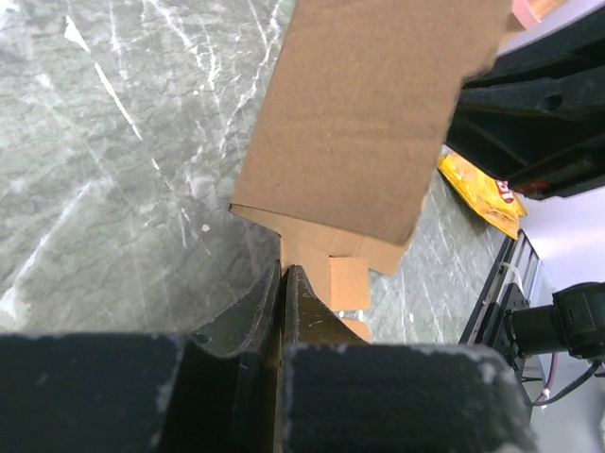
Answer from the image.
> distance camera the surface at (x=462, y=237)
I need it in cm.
The depth is 54.8 centimetres.
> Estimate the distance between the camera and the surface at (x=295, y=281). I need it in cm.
Its depth is about 12.0 centimetres.
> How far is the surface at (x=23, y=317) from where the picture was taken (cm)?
Around 18.2 centimetres.
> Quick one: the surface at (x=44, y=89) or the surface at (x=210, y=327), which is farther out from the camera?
The surface at (x=44, y=89) sits farther back.
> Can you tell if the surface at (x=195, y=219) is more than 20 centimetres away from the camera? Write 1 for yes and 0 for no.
1
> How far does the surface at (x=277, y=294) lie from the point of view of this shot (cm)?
Around 11.3 centimetres.
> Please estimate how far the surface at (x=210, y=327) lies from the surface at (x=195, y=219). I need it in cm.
The distance is about 19.0 centimetres.
